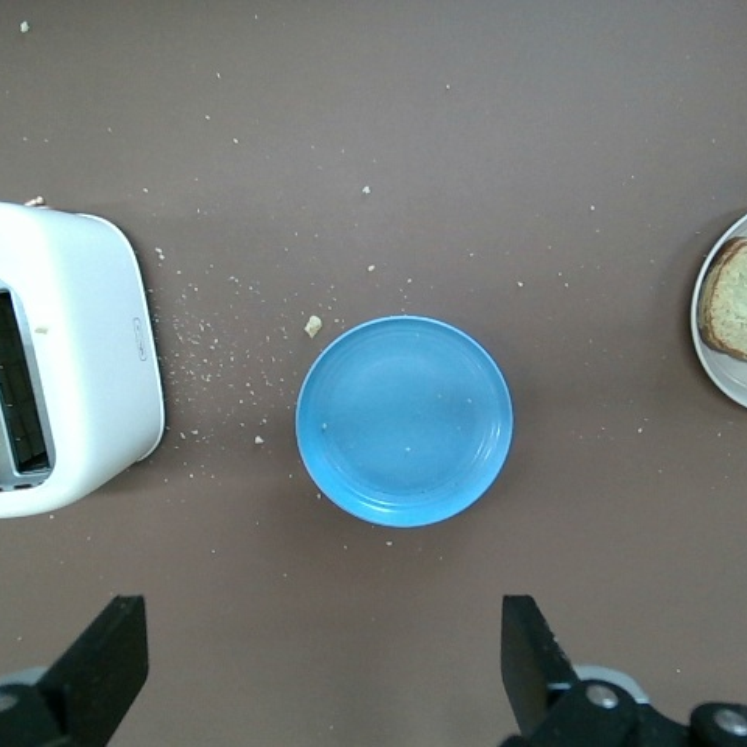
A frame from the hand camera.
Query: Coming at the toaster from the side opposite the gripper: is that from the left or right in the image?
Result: Left
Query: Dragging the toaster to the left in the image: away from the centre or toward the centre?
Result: Away from the centre
